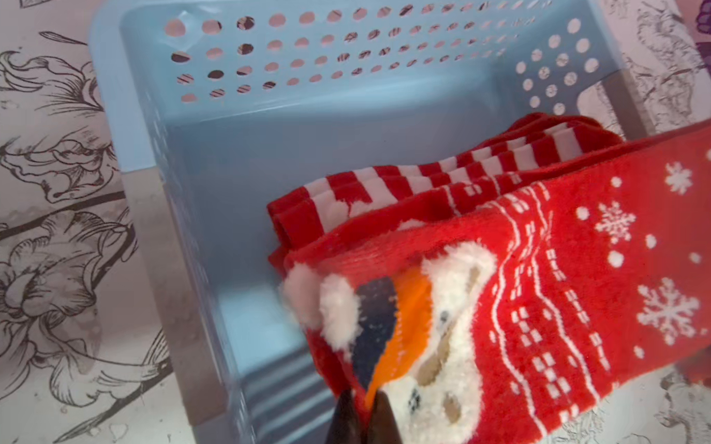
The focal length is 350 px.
For this image, is the held sock near (638, 258) less than 7 centimetres away from the camera? True or false? False.
Looking at this photo, what's the depth of the basket near (109, 71)? 12.2 centimetres.
I need to know: is the surface at (573, 411) nearer the camera than the surface at (5, 375) is? True or false? True.
